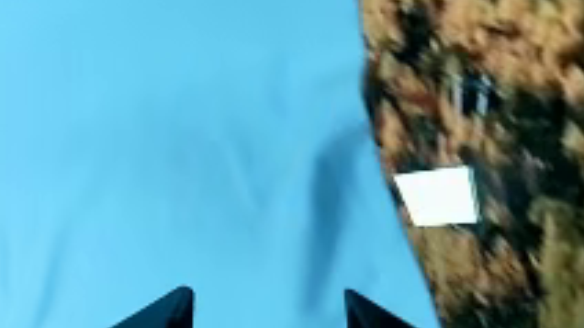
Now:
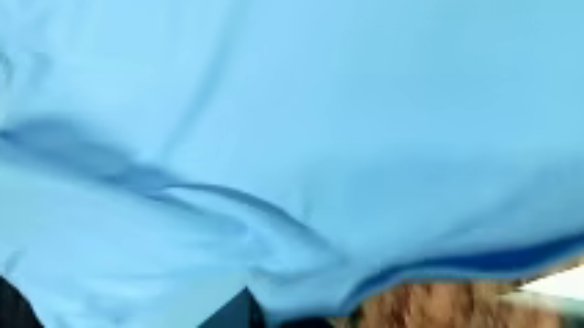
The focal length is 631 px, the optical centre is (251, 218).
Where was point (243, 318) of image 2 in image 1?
on the gripper
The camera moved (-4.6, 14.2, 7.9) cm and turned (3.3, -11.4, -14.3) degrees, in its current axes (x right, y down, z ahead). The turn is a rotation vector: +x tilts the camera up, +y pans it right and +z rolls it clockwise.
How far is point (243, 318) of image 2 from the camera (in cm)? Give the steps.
In image 1: it moves with the camera, so can't triangulate
Depth ~ 13.9 cm
